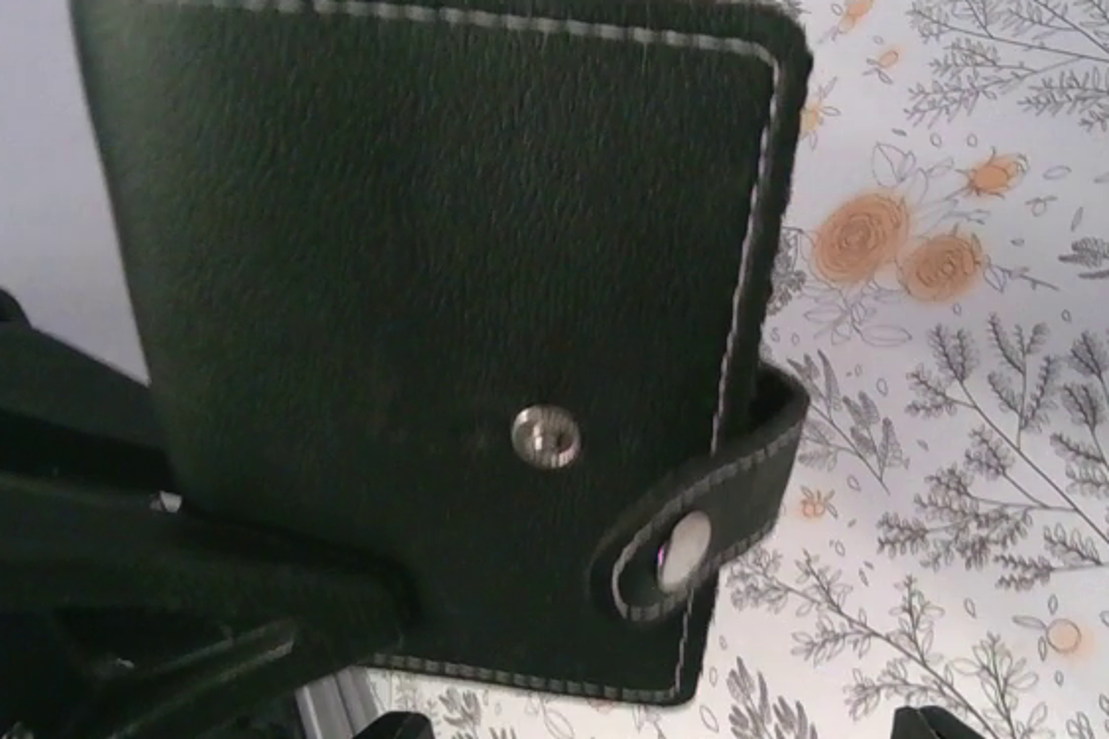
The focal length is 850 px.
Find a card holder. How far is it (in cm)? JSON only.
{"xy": [448, 174], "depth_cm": 8.9}
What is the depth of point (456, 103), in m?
0.084
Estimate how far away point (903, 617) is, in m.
0.269
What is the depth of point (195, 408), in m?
0.109
